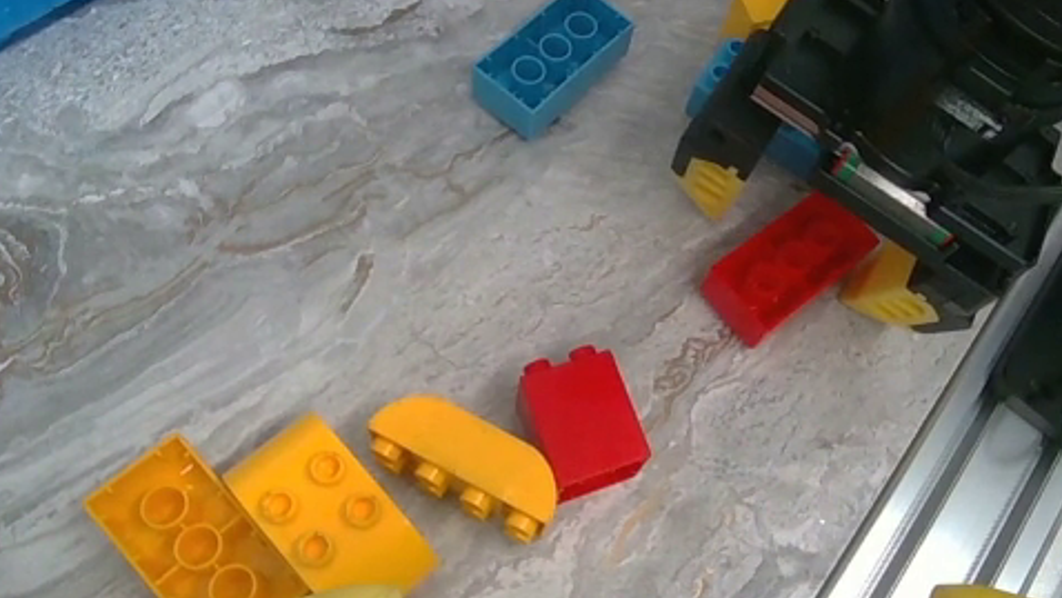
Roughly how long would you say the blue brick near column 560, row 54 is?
It measures roughly 2.7 in.
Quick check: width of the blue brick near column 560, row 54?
It's about 1.4 in across.
